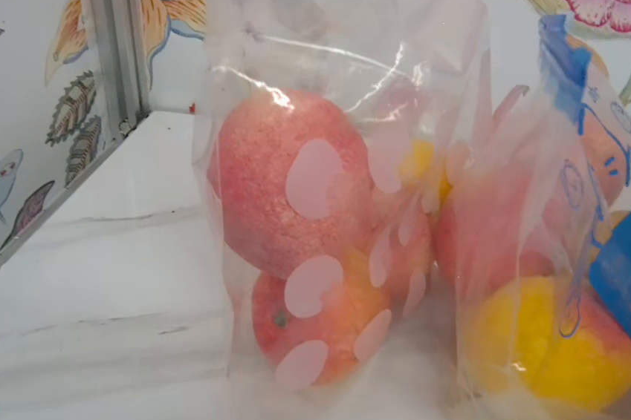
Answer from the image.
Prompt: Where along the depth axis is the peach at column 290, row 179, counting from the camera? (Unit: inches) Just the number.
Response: 6.5

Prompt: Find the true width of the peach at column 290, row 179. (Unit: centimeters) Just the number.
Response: 5.4

